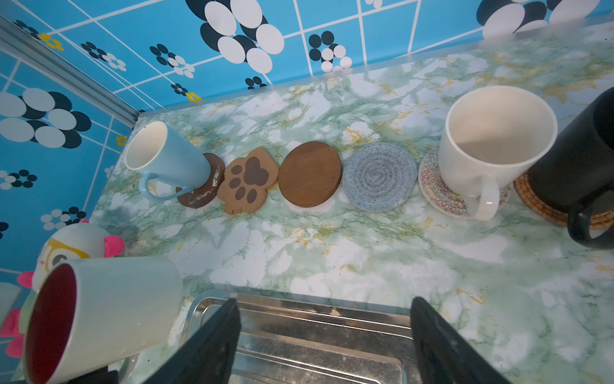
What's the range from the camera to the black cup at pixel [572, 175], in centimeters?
Close to 20.5 centimeters.
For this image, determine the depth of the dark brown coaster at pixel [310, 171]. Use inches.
Maybe 14.0 inches.
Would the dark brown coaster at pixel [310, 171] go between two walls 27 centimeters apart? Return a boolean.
True
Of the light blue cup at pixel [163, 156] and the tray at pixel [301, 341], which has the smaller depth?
The tray, I think.
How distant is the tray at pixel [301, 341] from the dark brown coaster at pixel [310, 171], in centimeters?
Just about 22.4 centimeters.
